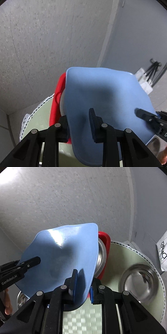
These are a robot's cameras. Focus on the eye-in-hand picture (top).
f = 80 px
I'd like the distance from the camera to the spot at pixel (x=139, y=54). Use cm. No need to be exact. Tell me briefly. 69 centimetres, roughly.
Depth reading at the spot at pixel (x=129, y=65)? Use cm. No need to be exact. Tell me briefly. 87 centimetres or so.
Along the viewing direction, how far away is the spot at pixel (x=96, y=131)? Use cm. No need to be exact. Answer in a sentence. The camera is 7 centimetres from the spot at pixel (x=96, y=131).
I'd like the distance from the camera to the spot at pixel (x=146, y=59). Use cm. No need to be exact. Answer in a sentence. It's roughly 64 centimetres from the lens.
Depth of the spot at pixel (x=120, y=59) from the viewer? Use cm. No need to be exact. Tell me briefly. Looks like 94 centimetres.
